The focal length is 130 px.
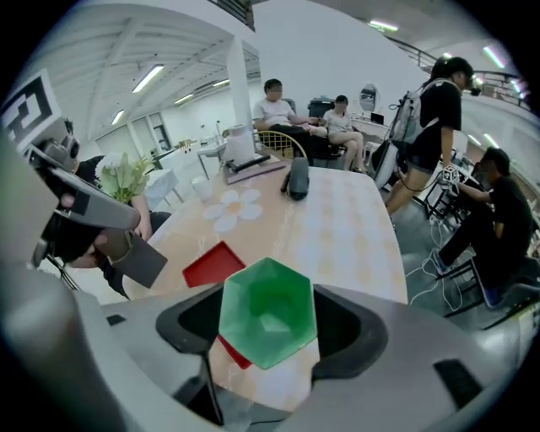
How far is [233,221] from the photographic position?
298 millimetres

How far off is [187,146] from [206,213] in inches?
135.23

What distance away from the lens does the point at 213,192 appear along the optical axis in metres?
0.398

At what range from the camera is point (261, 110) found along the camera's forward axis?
1.188 metres

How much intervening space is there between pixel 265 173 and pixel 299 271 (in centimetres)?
35.7

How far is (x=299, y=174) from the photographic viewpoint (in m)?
0.330

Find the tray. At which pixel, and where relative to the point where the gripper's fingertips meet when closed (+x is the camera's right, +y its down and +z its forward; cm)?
(209, 264), offset (-11.0, 3.5, 11.4)

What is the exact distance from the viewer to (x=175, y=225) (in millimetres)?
312

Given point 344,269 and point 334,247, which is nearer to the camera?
point 344,269

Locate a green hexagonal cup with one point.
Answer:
(268, 311)

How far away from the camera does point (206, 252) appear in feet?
0.741

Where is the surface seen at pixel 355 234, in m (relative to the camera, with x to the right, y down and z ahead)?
(0.172, 0.034, 0.232)

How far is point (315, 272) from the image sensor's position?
194mm

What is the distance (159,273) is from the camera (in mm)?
217

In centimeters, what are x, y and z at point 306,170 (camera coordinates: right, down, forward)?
(9.9, -13.3, 33.9)

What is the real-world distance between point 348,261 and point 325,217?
10.9cm

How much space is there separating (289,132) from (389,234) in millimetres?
1180

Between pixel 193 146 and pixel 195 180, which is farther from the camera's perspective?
pixel 193 146

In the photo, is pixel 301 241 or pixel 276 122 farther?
pixel 276 122
